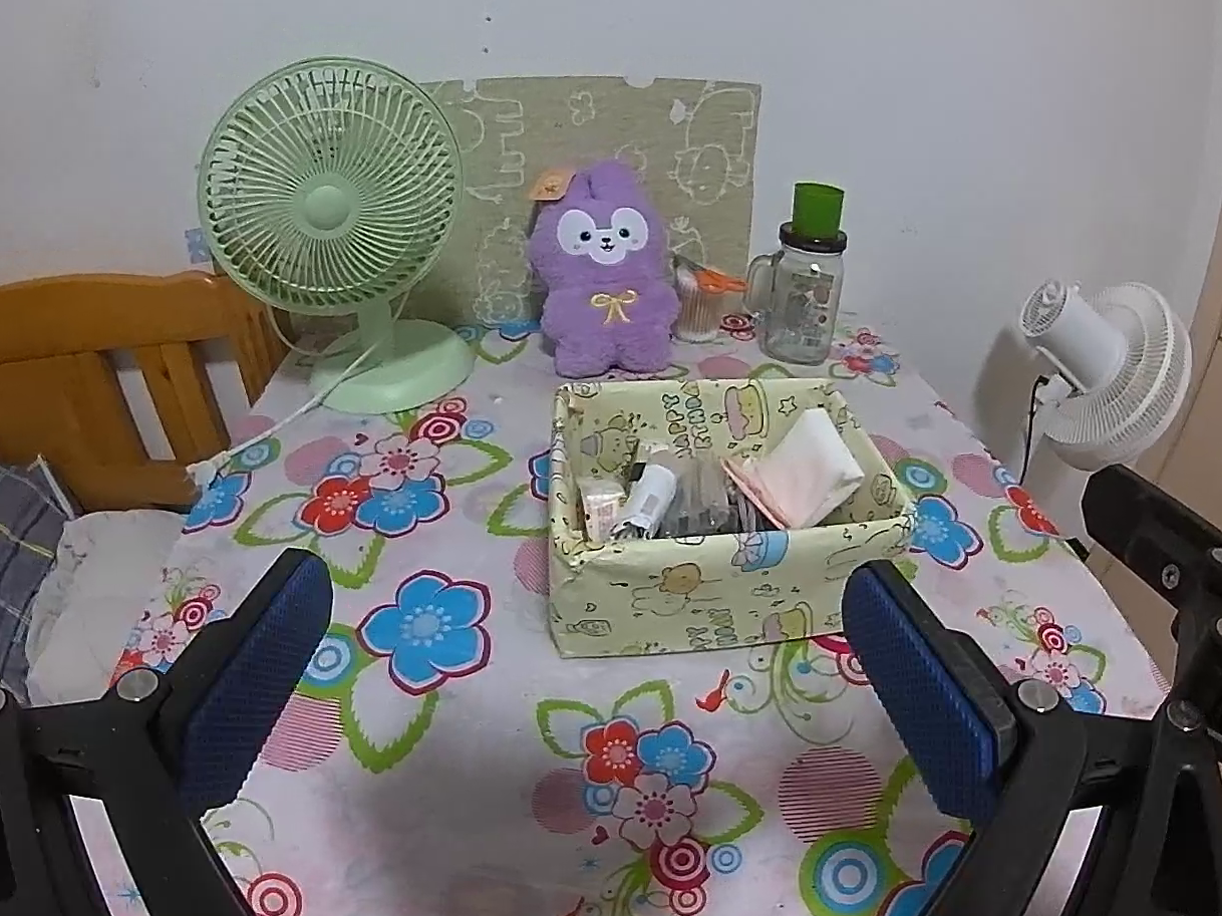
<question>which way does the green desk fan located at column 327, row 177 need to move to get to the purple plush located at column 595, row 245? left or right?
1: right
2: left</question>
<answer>1</answer>
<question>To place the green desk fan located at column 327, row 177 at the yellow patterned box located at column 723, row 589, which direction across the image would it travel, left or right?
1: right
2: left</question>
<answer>1</answer>
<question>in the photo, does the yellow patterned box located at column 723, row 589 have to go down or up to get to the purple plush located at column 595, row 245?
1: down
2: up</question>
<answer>2</answer>
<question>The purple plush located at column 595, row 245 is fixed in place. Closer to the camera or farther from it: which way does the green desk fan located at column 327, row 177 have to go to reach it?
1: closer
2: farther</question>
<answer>2</answer>
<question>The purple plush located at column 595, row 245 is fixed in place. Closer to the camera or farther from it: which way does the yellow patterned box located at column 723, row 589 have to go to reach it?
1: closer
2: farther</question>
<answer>2</answer>
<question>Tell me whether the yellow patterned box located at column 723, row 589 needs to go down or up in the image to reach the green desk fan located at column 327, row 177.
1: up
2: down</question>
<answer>1</answer>
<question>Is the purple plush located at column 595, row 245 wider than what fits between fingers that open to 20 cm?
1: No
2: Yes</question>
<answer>1</answer>
